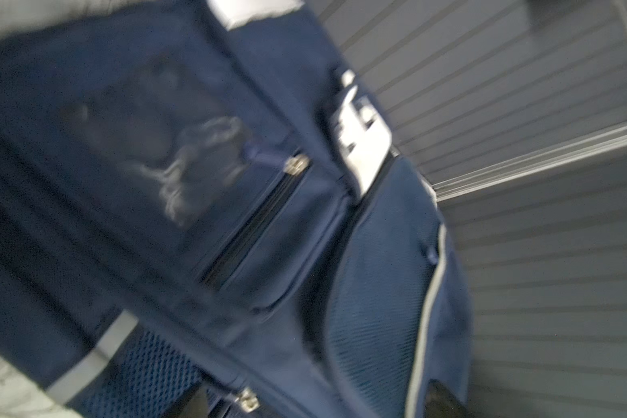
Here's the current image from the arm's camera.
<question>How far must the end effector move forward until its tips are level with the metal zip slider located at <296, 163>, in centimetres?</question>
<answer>13.0 centimetres</answer>
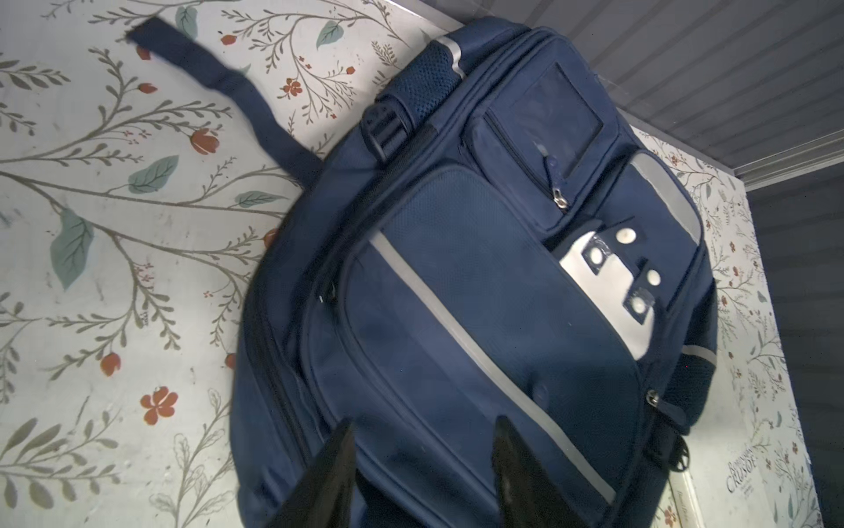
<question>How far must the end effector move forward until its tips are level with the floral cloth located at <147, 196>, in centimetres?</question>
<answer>11.4 centimetres</answer>
